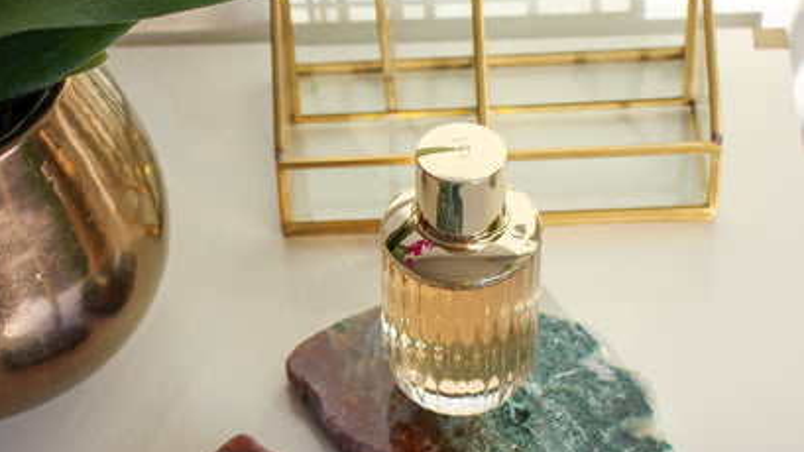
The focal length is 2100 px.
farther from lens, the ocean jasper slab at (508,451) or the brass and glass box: the brass and glass box
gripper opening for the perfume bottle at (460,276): 5.1 centimetres
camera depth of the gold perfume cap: 66.3 centimetres
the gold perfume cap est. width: 2.8 centimetres
